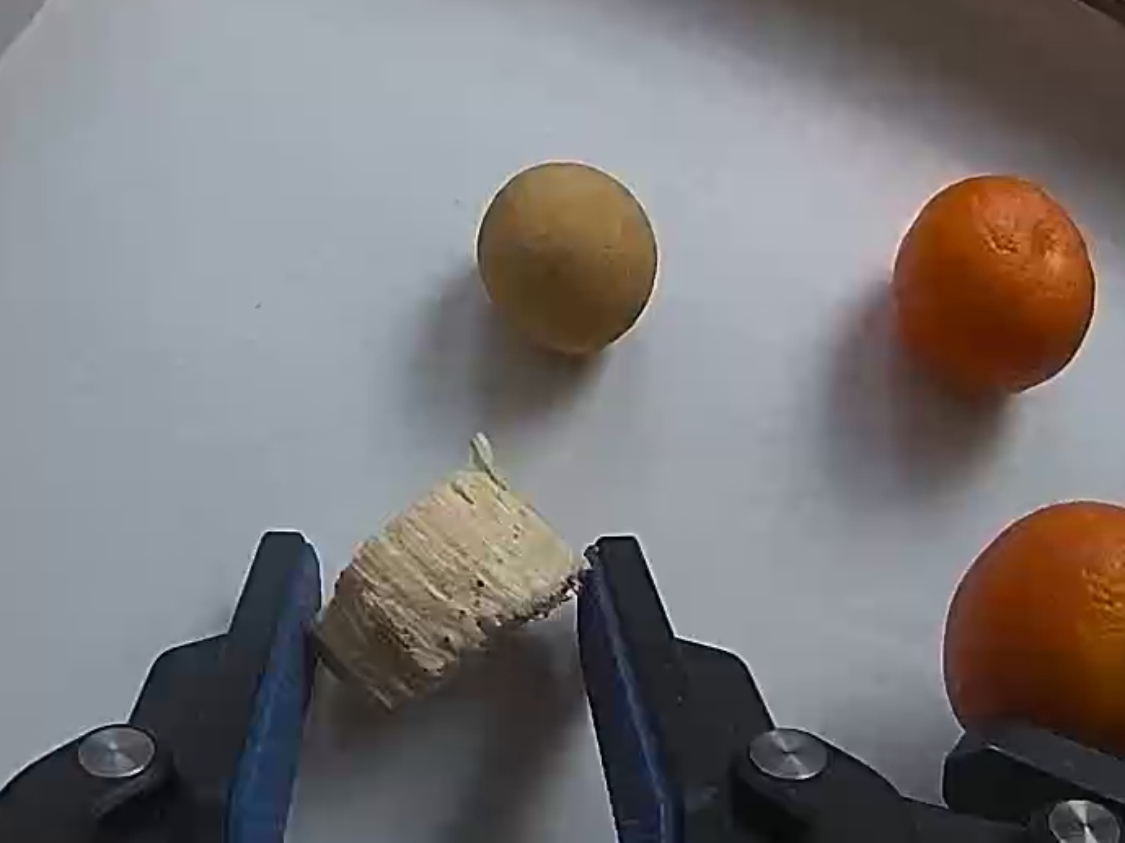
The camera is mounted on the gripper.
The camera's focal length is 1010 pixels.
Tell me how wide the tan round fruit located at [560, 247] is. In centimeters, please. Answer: about 2.5 cm
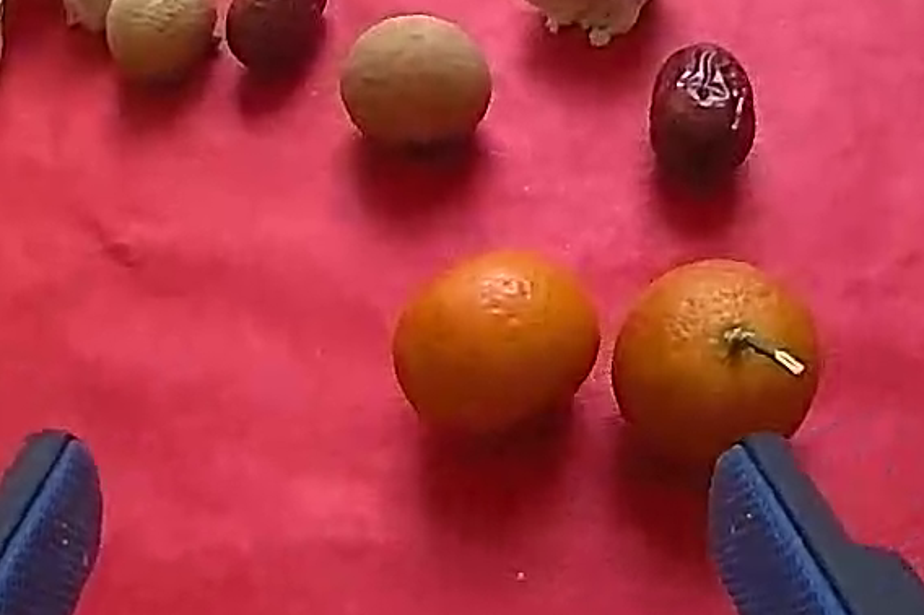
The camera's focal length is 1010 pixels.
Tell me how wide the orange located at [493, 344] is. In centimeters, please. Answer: about 3.2 cm
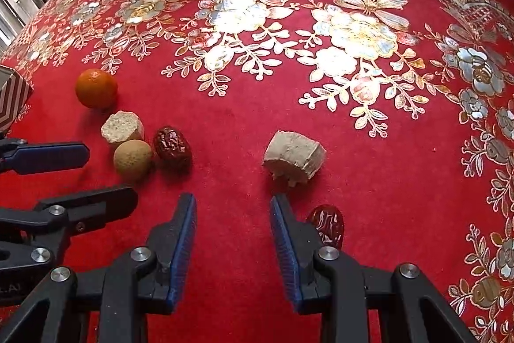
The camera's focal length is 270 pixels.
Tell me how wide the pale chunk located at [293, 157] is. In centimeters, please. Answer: about 2.8 cm
